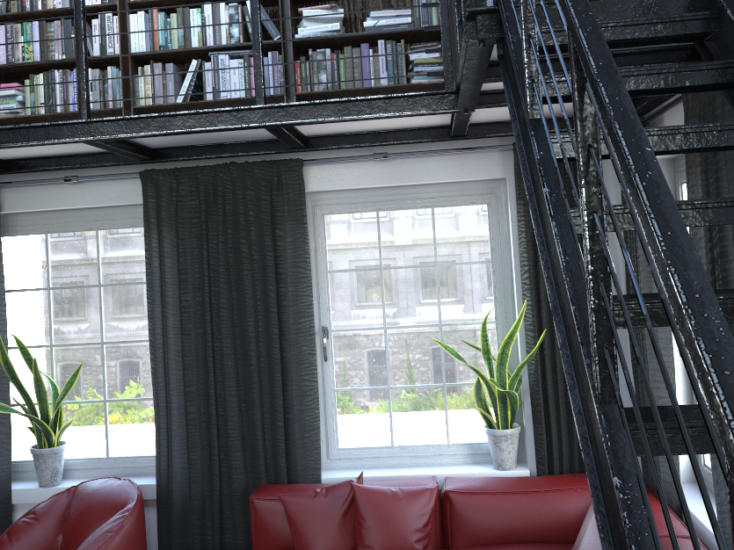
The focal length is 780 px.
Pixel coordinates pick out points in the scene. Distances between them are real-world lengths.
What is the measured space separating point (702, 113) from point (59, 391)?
373 centimetres

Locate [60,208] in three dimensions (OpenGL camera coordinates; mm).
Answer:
(-1813, 392, -4568)

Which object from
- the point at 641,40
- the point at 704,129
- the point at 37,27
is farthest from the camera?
the point at 37,27

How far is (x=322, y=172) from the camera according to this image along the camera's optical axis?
4.39 m

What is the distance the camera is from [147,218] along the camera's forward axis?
14.4ft

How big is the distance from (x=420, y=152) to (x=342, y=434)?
5.51ft

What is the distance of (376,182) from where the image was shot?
437cm

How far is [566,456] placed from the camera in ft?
13.9

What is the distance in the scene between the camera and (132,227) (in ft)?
15.2

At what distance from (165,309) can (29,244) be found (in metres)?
1.06

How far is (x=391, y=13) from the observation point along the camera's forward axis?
4.08 m

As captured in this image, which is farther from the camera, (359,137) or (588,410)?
(359,137)

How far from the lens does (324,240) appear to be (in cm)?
453

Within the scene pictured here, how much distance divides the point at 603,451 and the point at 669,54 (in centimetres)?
202

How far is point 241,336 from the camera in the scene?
172 inches

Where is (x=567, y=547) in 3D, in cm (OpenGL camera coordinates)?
(95, -129, -382)

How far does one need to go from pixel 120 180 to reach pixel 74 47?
785 mm

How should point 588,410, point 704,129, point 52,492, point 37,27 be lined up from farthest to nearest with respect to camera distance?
point 52,492 → point 37,27 → point 704,129 → point 588,410

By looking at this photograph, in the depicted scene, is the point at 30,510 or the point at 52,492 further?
the point at 52,492

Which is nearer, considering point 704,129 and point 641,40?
point 704,129

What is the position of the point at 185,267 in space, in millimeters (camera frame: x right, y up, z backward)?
(-1013, 43, -4353)

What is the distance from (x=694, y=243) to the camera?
115 inches

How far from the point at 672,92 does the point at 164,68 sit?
119 inches
